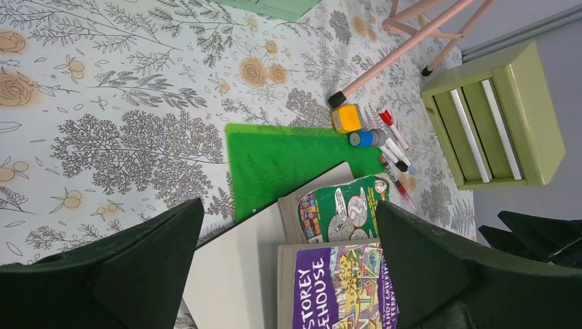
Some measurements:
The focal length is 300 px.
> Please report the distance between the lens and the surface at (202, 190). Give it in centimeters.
around 32.1 cm
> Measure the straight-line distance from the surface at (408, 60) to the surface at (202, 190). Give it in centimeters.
around 57.2 cm
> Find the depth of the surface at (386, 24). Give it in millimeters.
around 530 mm
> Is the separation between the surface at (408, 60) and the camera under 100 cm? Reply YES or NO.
YES
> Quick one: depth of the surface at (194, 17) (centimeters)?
around 34.1 cm
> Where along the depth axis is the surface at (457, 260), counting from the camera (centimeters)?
around 7.5 cm
